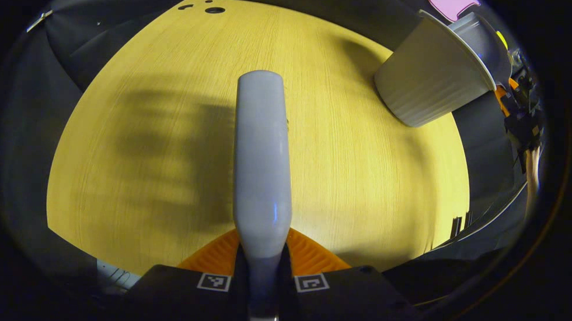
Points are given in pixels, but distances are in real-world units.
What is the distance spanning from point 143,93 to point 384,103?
0.371 meters

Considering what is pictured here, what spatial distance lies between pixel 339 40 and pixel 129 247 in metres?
0.522

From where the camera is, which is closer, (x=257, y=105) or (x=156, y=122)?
(x=257, y=105)

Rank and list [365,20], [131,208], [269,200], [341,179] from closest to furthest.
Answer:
1. [269,200]
2. [131,208]
3. [341,179]
4. [365,20]

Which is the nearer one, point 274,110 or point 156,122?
point 274,110

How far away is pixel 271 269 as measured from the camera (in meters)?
0.092

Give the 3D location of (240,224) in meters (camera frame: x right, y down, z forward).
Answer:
(-0.023, 0.039, 0.092)

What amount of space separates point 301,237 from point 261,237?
41mm

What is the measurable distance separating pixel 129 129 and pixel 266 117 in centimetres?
16.6

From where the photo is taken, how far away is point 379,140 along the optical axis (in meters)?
0.252

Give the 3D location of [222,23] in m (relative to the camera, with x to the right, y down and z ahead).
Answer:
(-0.107, -0.278, 0.234)

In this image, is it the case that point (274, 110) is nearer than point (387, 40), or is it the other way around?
point (274, 110)

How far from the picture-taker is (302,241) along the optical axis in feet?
0.374

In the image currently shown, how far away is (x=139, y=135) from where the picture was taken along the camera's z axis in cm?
15.1

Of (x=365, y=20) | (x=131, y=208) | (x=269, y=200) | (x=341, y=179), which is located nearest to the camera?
(x=269, y=200)

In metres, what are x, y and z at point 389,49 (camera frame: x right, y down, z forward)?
(0.316, -0.350, 0.391)

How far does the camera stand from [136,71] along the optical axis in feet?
0.536

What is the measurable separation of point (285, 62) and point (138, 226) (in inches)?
11.96

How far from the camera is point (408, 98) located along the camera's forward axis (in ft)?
0.802

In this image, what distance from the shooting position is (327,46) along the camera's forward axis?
0.945 feet

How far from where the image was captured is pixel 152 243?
13.1cm

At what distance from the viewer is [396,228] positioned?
222 millimetres
